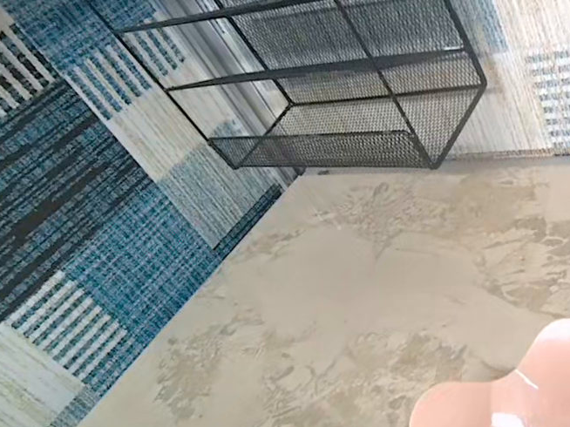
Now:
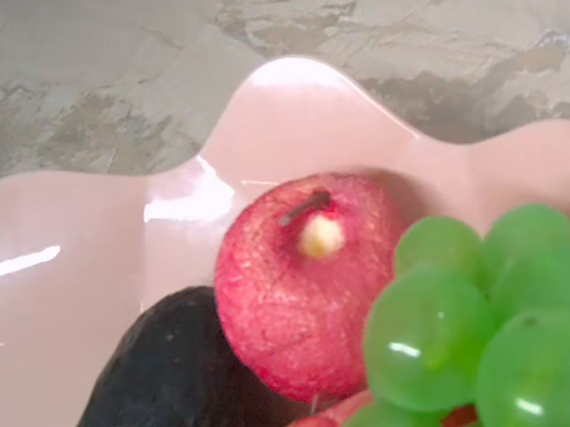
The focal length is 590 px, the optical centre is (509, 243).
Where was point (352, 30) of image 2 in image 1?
[567, 287]
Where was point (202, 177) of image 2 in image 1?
[520, 381]
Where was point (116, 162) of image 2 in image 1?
[438, 374]
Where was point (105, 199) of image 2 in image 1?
[475, 393]
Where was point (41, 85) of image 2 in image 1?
[384, 331]
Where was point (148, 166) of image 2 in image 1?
[457, 375]
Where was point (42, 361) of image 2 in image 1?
out of view
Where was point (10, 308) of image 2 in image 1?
out of view
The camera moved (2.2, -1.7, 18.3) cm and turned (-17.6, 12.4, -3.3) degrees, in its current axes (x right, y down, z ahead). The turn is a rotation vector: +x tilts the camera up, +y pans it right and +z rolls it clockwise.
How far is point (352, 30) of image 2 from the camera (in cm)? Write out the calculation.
Match in image 1: (567, 287)
Lens distortion: small, but non-square pixels can throw off triangulation
Depth ≈ 29.1 cm
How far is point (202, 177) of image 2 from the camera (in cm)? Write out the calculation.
Match in image 1: (520, 381)
Lens distortion: small, but non-square pixels can throw off triangulation
Depth ≈ 19.0 cm
